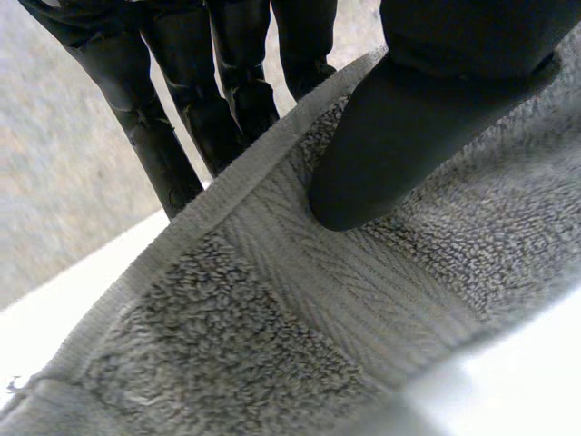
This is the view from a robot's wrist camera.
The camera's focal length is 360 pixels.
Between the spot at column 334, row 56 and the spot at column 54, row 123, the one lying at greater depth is the spot at column 334, row 56.
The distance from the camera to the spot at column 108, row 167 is 0.56 m.
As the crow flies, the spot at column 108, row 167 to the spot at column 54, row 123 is 0.09 m.
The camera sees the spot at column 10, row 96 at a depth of 0.49 m.
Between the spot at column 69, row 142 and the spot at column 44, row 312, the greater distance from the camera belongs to the spot at column 69, row 142.
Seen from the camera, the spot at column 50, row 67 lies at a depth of 0.50 m.
